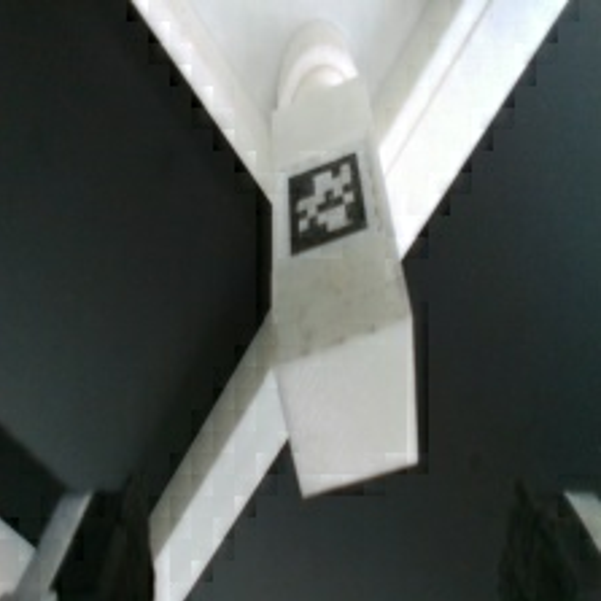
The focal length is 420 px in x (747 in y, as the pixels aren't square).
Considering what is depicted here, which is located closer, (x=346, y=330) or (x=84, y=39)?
(x=346, y=330)

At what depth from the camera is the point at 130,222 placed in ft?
0.637

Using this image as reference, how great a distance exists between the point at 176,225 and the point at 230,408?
0.186ft

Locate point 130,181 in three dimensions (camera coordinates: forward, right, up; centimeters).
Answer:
(18.9, -7.5, 2.9)

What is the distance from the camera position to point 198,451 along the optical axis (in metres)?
0.223

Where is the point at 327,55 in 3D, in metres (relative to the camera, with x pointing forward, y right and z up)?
(0.151, 0.010, 0.049)

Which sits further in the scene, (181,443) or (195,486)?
(181,443)

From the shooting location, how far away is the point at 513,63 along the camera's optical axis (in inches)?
6.09

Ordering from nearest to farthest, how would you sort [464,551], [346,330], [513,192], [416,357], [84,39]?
[346,330], [84,39], [513,192], [416,357], [464,551]

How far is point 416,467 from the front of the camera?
24.8cm

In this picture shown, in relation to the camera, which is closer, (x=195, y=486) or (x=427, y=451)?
(x=195, y=486)

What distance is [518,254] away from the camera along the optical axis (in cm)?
21.2

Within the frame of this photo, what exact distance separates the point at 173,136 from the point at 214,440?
0.278 ft

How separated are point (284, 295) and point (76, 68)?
12.4 cm

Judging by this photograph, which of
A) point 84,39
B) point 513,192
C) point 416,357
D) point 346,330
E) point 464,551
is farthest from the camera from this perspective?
point 464,551

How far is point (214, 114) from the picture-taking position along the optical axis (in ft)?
0.503

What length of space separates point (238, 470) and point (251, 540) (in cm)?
6.4

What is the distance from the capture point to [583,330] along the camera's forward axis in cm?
22.8

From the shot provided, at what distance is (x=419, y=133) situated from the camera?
0.526 ft

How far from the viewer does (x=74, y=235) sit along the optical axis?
19.4cm

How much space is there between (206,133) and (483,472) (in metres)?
0.191

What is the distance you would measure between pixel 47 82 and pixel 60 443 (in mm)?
108

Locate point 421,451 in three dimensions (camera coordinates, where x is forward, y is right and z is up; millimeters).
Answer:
(244, 70, -49)
